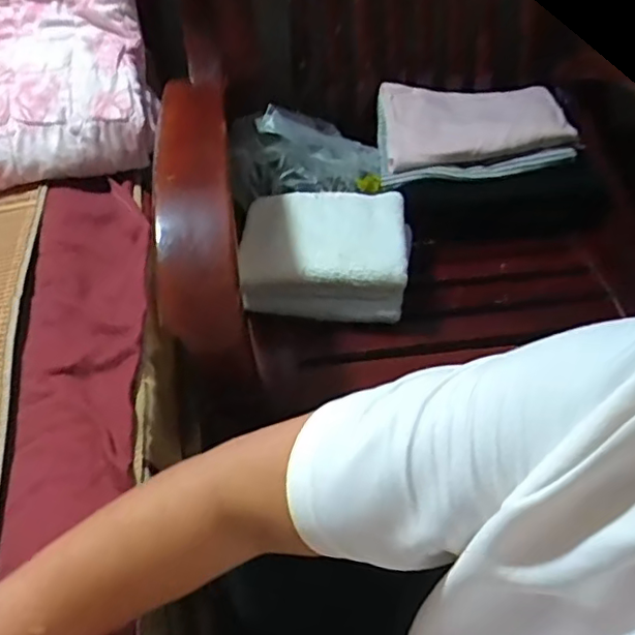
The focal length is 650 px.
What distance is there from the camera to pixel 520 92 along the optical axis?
0.994 metres

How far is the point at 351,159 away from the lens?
3.072ft

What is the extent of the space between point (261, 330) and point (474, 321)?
259 millimetres

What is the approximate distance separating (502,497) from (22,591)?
301 mm

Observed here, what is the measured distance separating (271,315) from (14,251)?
0.288 meters

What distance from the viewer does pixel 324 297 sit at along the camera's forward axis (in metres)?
0.753

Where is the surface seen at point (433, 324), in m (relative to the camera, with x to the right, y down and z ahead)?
(0.141, 0.008, 0.783)

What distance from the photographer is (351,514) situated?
0.335 meters

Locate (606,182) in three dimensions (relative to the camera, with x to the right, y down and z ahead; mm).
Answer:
(405, -189, 906)

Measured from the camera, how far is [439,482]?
0.986 feet

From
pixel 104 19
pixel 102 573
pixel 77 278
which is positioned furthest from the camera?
pixel 104 19

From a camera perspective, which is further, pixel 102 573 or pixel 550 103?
pixel 550 103

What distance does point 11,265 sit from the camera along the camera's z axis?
65.0cm

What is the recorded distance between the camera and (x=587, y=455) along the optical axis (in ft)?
0.791

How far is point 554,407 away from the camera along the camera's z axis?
0.269 metres

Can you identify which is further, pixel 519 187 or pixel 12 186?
pixel 519 187

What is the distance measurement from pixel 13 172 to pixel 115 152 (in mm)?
114

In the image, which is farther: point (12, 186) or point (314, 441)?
point (12, 186)

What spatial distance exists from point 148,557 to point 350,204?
0.543 meters

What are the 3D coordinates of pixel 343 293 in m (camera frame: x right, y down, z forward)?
(0.030, -0.028, 0.746)

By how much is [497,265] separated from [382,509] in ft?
1.941

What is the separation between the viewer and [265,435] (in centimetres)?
40.0

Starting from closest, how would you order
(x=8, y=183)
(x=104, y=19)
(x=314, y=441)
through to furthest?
(x=314, y=441) < (x=8, y=183) < (x=104, y=19)
